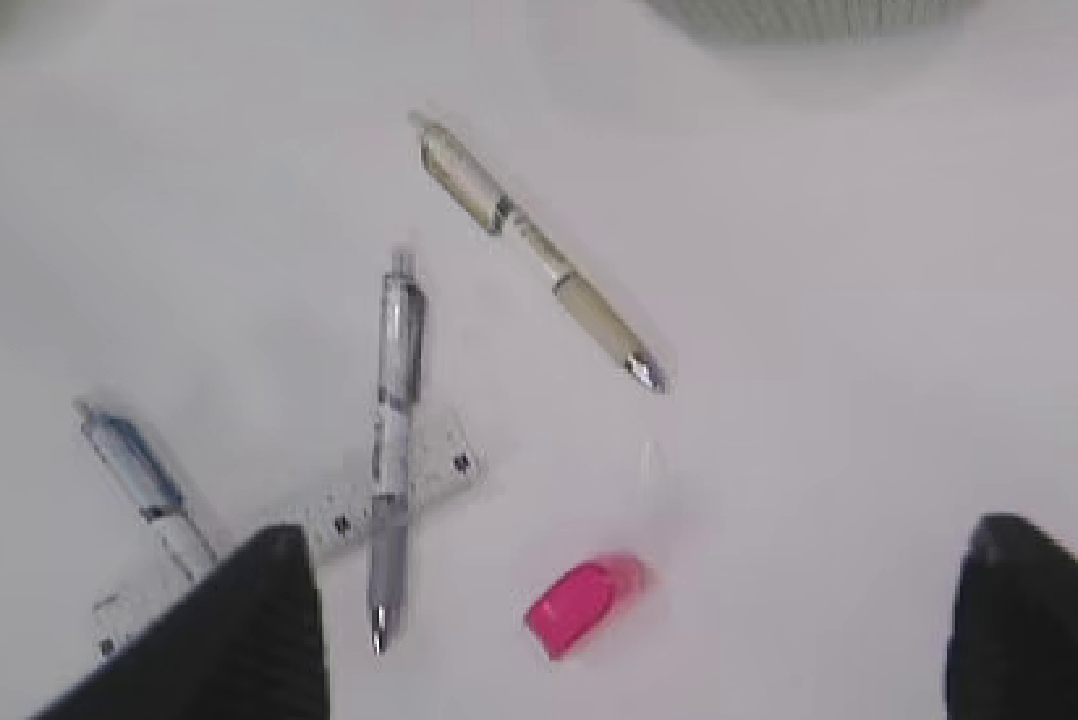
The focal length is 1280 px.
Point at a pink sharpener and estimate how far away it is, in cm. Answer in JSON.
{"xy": [579, 600], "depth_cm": 41.6}
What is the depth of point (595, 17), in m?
0.494
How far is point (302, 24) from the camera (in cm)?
52.2
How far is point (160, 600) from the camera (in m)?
0.480
